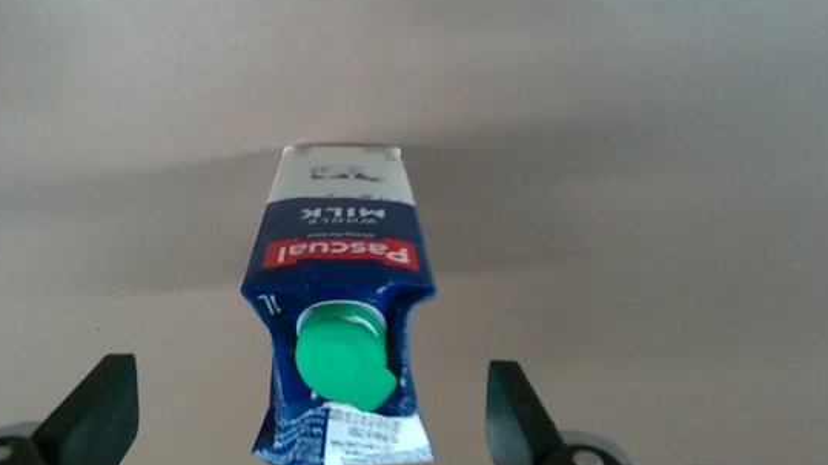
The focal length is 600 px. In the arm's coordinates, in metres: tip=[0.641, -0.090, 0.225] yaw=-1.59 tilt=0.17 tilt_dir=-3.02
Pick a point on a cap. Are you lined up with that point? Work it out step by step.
Cap: at (340, 353)
Going straight down, the gripper lands at: (316, 338)
Error right in the image ≈ 0.007 m
Error up in the image ≈ -0.006 m
Image right, in the arm's axes = (cos(yaw), sin(yaw)) = (cos(-1.59), sin(-1.59)) = (-0.019, -1.000)
Image up, in the arm's axes = (-sin(yaw), cos(yaw)) = (1.000, -0.019)
Move = error right × image right + error up × image up = 0.007 × (-0.019, -1.000) + (-0.006) × (1.000, -0.019) = (-0.006, -0.007) m
Goal = tip + move = (0.641, -0.090) + (-0.006, -0.007) = (0.635, -0.097) m
Distance to move = √((-0.006)² + (-0.007)²) = 0.009 m
Lined up (within 0.02 m)? 0.009 < 0.02, so yes
